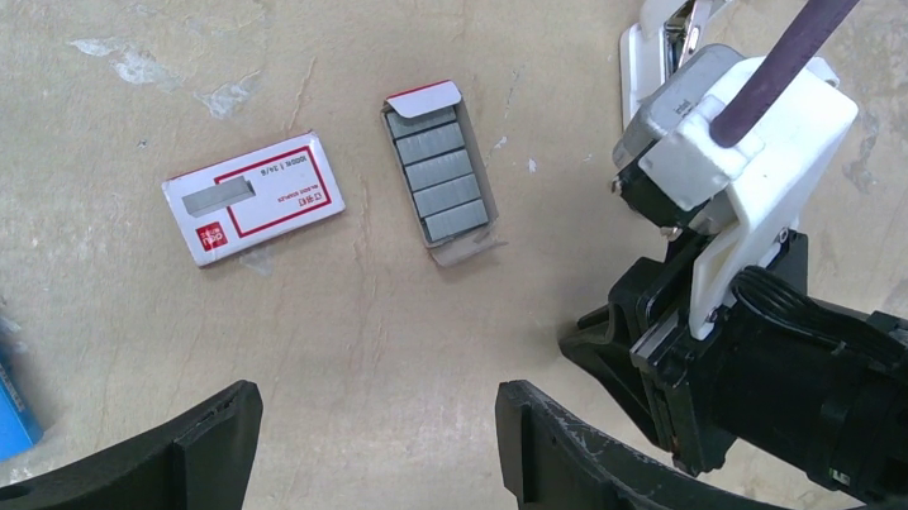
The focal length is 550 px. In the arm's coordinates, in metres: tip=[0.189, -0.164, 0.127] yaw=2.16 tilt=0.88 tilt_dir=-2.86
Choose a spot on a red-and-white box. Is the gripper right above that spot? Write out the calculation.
Red-and-white box: at (246, 200)
Where the gripper would land: (311, 352)
Gap right in the image ≈ -0.031 m
Gap up in the image ≈ 0.067 m
Image right, in the arm's axes = (cos(yaw), sin(yaw)) = (cos(2.16), sin(2.16)) = (-0.556, 0.831)
Image up, in the arm's axes = (-sin(yaw), cos(yaw)) = (-0.831, -0.556)
Move = gap right × image right + gap up × image up = -0.031 × (-0.556, 0.831) + 0.067 × (-0.831, -0.556) = (-0.038, -0.063) m
Target = tip + move = (0.189, -0.164) + (-0.038, -0.063) = (0.151, -0.227) m
Distance to move = √((-0.038)² + (-0.063)²) = 0.074 m
Lined up (within 0.02 m)? 0.074 ≥ 0.02, so no
